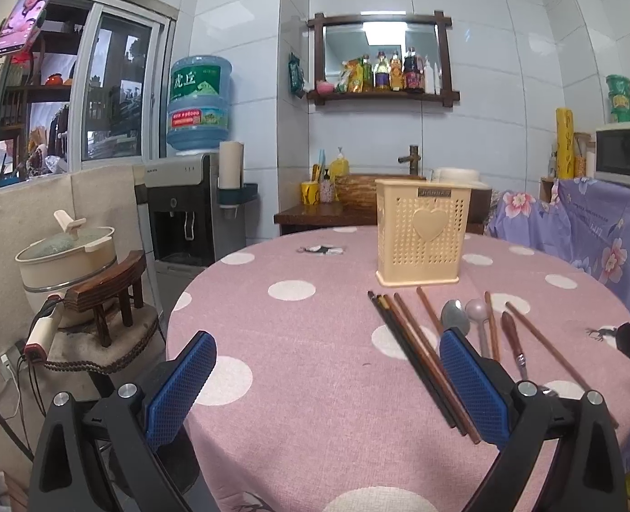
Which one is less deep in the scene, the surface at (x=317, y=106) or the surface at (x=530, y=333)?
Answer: the surface at (x=530, y=333)
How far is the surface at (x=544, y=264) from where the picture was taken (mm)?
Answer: around 454 mm
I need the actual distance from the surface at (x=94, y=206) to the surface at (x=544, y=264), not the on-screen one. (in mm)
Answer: around 1318 mm
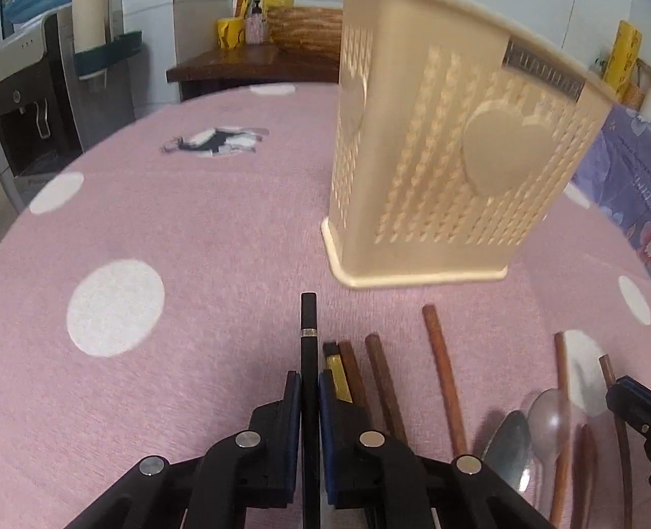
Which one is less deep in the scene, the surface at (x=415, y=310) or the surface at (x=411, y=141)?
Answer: the surface at (x=411, y=141)
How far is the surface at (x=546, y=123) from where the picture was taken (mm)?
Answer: around 105 mm
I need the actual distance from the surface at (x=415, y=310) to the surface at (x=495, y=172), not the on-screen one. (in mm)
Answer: around 90 mm
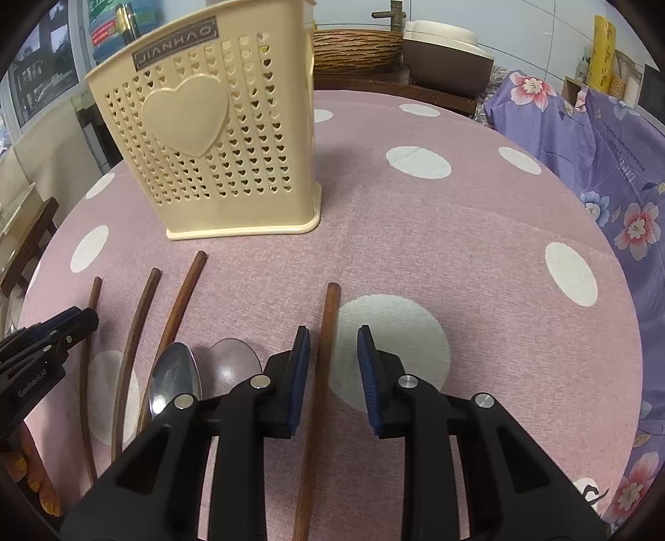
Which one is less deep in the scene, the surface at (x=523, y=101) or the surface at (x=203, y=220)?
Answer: the surface at (x=203, y=220)
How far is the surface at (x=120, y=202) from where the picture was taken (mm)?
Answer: around 235 mm
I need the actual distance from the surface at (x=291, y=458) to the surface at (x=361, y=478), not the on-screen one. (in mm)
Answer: around 34 mm
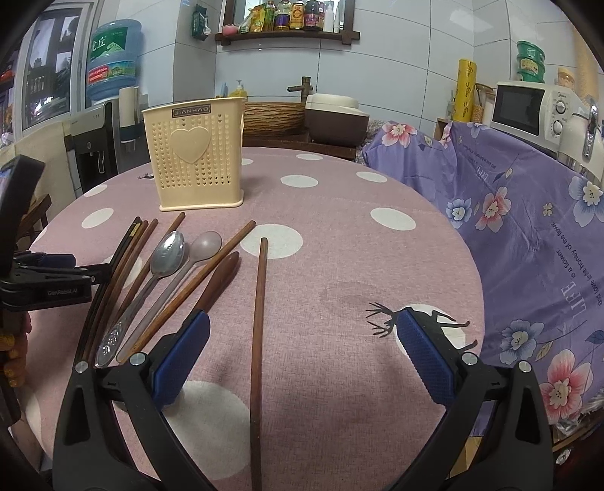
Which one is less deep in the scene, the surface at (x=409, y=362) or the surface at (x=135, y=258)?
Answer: the surface at (x=409, y=362)
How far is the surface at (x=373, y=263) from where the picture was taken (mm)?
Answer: around 238 mm
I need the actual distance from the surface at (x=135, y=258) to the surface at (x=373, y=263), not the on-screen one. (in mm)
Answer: around 263 mm
